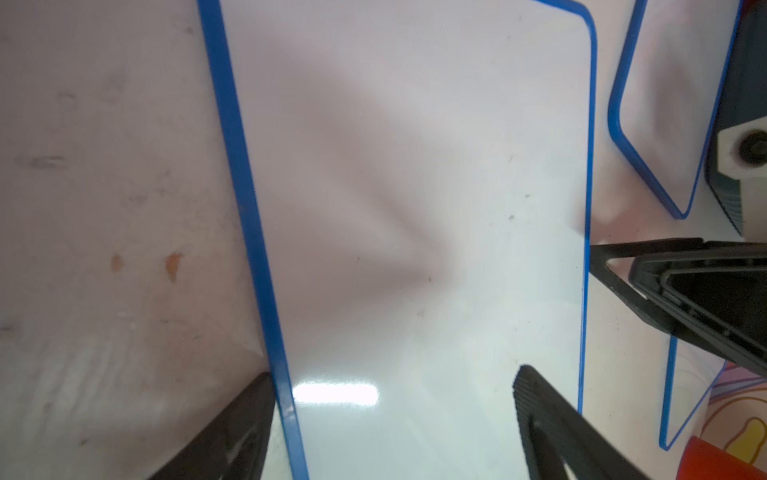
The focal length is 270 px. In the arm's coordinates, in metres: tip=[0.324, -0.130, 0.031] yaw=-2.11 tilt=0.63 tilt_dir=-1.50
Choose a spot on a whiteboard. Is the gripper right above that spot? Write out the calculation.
Whiteboard: at (415, 166)
Where the gripper would land: (358, 357)
Error right in the picture ≈ 0.026 m
Error up in the picture ≈ 0.075 m
Picture right, in the arm's axes = (cos(yaw), sin(yaw)) = (cos(-2.11), sin(-2.11)) = (-0.513, -0.858)
Picture up, in the arm's axes = (-sin(yaw), cos(yaw)) = (0.858, -0.513)
Move = error right × picture right + error up × picture up = 0.026 × (-0.513, -0.858) + 0.075 × (0.858, -0.513) = (0.051, -0.061) m
New position = tip + move = (0.324, -0.130) + (0.051, -0.061) = (0.375, -0.191) m
Length of the move = √(0.051² + (-0.061)²) = 0.080 m
Lined up (within 0.02 m)? 0.080 ≥ 0.02, so no
